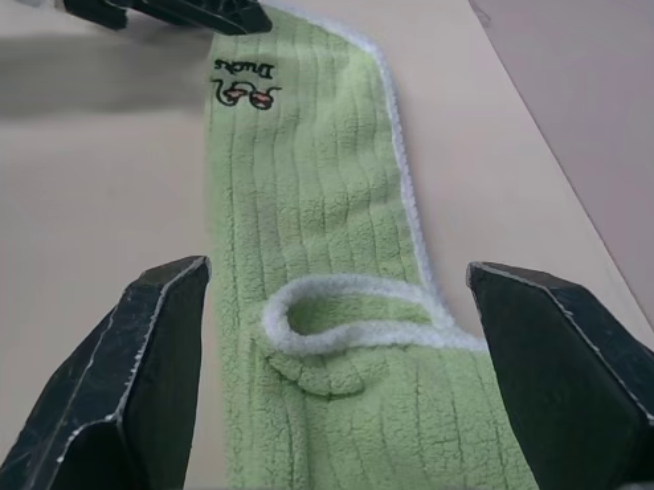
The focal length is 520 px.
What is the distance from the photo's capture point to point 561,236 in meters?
0.294

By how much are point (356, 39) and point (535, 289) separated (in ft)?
0.909

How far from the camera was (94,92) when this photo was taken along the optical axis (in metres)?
0.270

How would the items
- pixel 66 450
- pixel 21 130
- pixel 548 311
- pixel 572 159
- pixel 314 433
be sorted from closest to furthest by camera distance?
pixel 66 450 < pixel 548 311 < pixel 314 433 < pixel 21 130 < pixel 572 159

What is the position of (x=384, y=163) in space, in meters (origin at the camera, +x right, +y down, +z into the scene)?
(0.030, -0.043, 0.276)

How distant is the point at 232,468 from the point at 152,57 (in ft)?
0.735

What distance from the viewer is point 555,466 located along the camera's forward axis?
76 mm

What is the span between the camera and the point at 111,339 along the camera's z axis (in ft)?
0.219

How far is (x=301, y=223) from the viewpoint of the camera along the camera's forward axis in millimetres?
246

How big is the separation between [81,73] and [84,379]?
0.858ft

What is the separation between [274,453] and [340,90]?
20.0cm

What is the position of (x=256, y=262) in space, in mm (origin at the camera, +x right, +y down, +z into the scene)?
(-31, 8, 230)

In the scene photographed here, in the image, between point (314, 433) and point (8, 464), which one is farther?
point (314, 433)

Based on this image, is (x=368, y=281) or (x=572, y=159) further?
(x=572, y=159)

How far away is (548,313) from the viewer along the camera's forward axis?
7.7cm

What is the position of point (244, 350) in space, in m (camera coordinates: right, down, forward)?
(-0.032, 0.041, 0.205)

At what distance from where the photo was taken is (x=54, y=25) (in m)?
0.289

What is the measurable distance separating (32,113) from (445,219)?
219 millimetres

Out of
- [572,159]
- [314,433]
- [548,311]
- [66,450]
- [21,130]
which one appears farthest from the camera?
[572,159]

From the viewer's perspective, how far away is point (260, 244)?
0.236 meters

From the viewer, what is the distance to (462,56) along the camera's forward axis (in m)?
0.356

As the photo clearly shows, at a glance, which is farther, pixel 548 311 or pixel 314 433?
pixel 314 433
